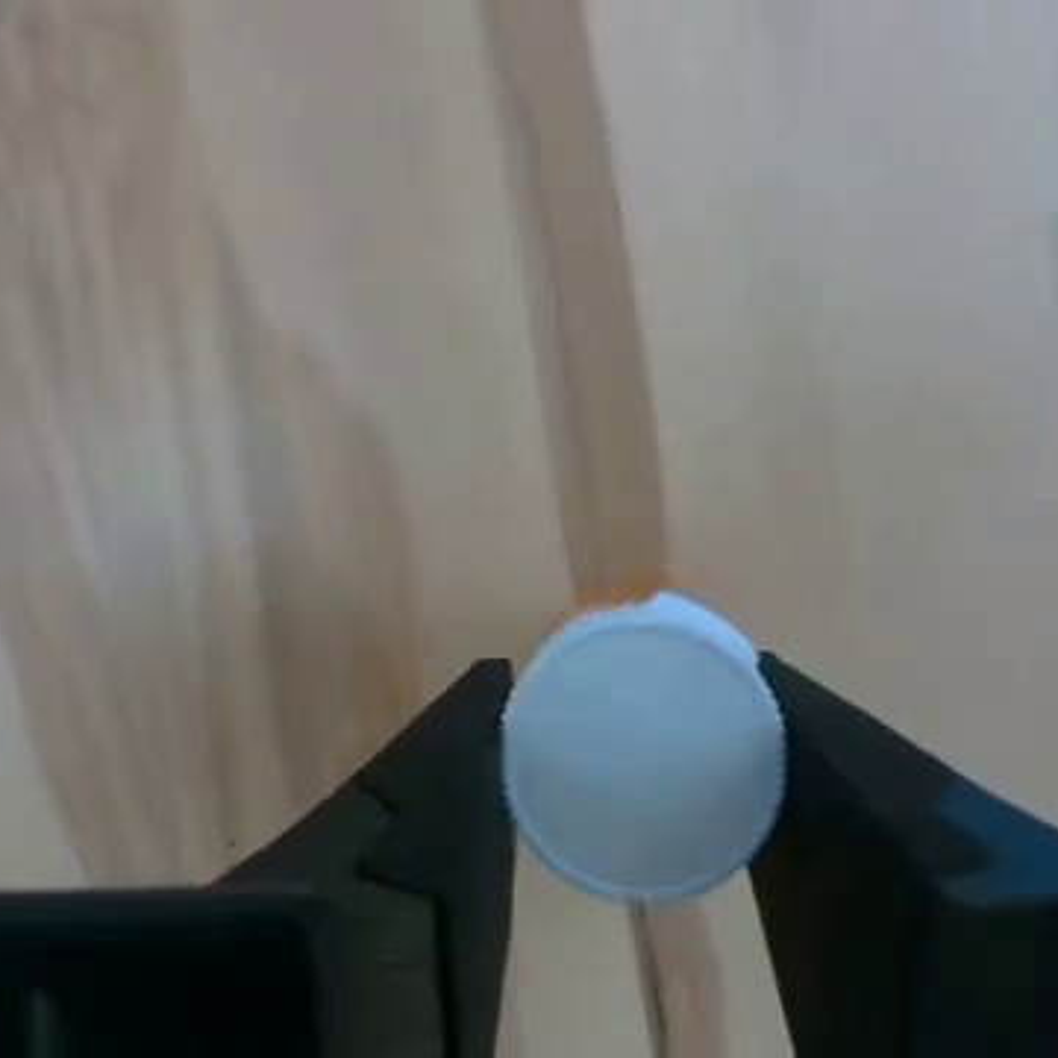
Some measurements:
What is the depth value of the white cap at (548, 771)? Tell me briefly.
The estimated depth of the white cap at (548, 771) from the camera is 8cm.
